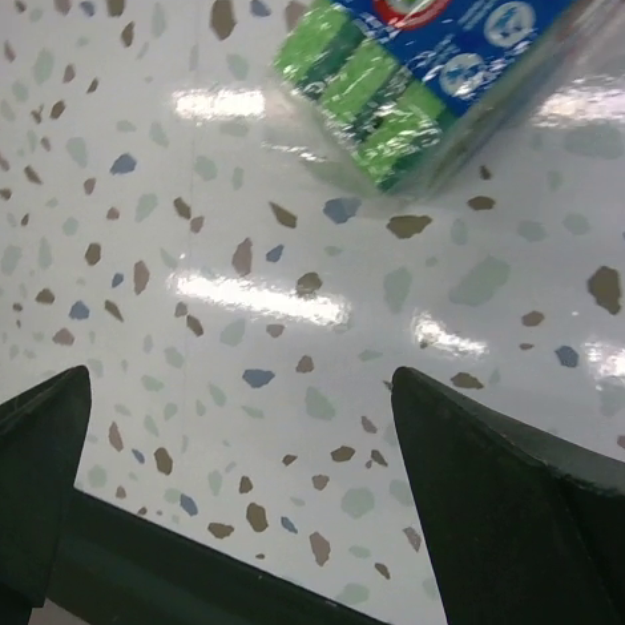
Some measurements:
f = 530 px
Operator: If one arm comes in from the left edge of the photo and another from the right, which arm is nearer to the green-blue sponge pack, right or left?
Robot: Right.
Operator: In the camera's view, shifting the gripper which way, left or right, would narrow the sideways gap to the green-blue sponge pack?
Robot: Right.
